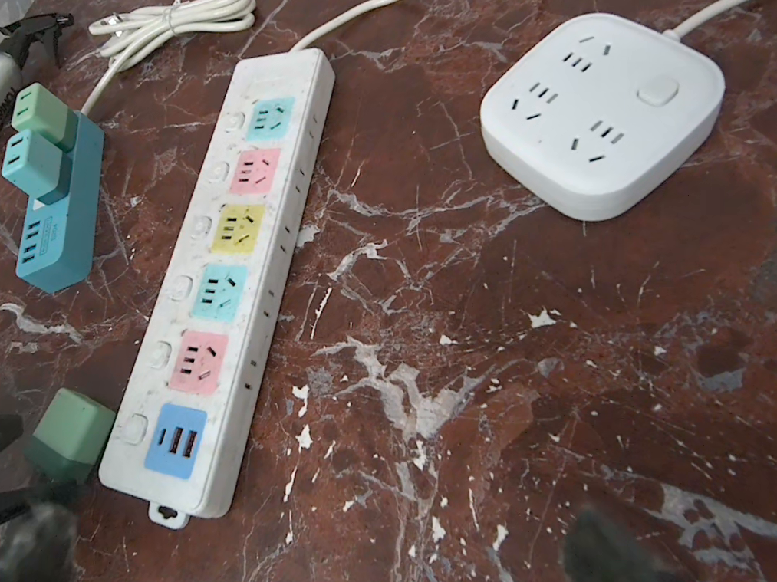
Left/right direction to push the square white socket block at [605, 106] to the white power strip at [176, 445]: left.
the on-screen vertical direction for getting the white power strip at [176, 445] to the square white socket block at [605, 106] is up
